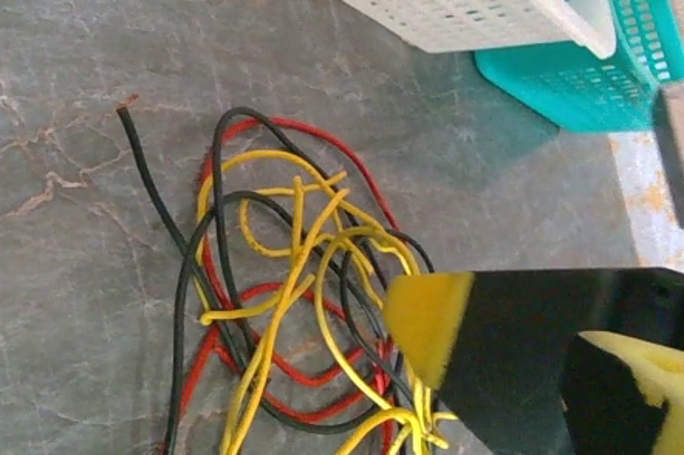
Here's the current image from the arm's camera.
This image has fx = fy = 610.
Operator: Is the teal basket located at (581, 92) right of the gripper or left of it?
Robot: Right.
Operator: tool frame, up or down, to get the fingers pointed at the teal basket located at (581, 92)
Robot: Down.
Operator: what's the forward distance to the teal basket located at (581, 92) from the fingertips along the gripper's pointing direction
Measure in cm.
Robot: ~36.0 centimetres.
